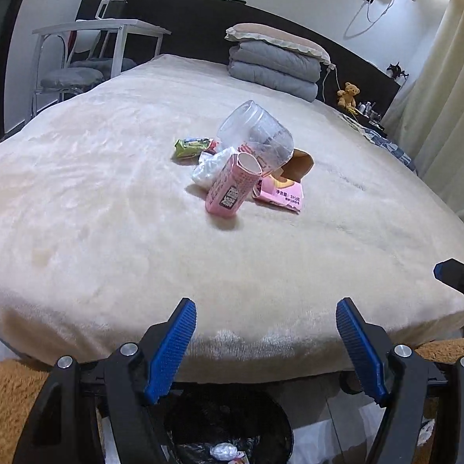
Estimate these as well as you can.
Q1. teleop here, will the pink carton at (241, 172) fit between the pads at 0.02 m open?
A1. no

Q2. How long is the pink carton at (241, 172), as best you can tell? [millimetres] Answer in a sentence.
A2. End to end, the pink carton at (241, 172) spans about 68 mm.

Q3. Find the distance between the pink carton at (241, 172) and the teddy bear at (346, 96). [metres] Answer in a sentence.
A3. The teddy bear at (346, 96) lies at a distance from the pink carton at (241, 172) of about 2.151 m.

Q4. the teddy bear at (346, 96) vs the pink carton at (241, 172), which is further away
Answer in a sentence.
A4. Of the two, the teddy bear at (346, 96) and the pink carton at (241, 172), the farther is the teddy bear.

